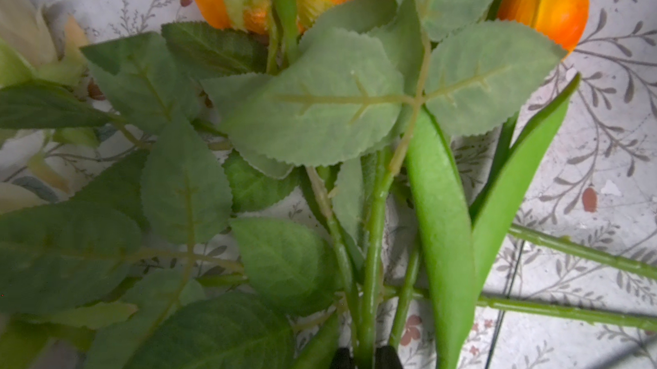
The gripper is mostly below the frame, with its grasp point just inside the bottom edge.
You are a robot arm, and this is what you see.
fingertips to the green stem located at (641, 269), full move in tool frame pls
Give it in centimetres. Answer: 12.2 cm right, 1.0 cm up and 3.3 cm forward
